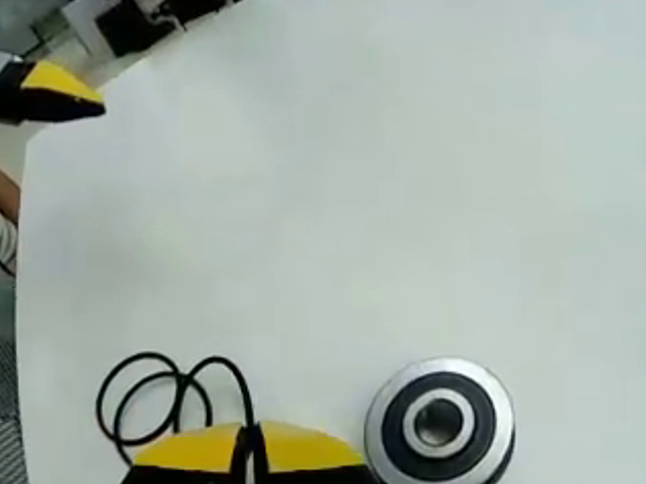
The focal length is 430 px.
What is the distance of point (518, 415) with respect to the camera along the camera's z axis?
11.6 cm

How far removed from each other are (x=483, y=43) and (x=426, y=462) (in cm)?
25.5

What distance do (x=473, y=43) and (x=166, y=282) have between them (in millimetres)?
244

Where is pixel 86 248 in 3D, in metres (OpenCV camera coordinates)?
(-0.145, 0.005, 0.239)

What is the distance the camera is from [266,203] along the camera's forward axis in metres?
0.215

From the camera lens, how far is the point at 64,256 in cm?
24.3

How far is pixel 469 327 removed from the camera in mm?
141

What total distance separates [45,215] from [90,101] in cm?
16.8

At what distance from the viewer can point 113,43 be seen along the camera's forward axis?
3.159 meters

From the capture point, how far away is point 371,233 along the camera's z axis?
0.597 ft

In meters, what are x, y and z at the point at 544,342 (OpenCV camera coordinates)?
(0.075, 0.033, 0.128)

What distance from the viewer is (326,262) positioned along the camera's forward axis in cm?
17.9

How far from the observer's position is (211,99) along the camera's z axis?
0.318 metres

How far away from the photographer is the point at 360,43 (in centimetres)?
30.5

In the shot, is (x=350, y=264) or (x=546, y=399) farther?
(x=350, y=264)

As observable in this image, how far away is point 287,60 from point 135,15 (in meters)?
3.636

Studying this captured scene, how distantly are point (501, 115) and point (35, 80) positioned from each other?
236 millimetres

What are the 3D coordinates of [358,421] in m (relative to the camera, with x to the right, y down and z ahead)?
(0.013, 0.057, 0.131)

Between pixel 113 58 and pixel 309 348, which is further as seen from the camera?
pixel 113 58

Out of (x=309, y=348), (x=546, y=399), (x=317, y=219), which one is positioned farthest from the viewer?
(x=317, y=219)

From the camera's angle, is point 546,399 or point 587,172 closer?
point 546,399

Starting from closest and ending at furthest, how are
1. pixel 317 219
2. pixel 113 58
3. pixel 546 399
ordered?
pixel 546 399 → pixel 317 219 → pixel 113 58

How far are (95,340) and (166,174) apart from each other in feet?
0.398
